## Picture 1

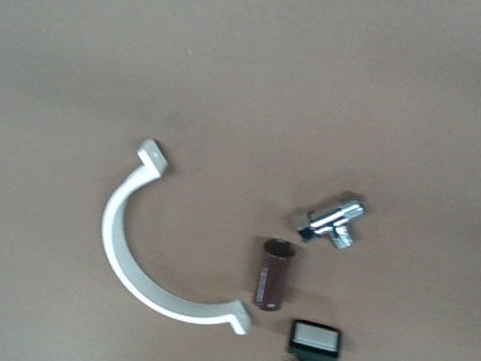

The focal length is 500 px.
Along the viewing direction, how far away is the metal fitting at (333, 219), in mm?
Approximately 408 mm
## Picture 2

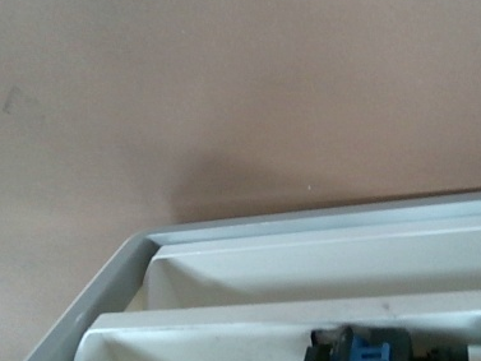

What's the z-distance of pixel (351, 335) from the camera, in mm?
Approximately 179 mm
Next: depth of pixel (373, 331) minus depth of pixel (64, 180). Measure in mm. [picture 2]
Approximately -138 mm
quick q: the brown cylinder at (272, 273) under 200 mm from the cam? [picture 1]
Nope
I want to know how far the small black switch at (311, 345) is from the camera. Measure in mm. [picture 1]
Approximately 450 mm
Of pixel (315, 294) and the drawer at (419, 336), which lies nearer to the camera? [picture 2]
The drawer at (419, 336)
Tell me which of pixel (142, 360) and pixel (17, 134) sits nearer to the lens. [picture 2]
Pixel (142, 360)
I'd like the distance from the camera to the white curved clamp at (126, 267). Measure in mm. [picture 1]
Approximately 479 mm
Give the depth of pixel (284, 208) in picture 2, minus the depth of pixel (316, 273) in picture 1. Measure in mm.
-175 mm
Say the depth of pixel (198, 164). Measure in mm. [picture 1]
Approximately 437 mm
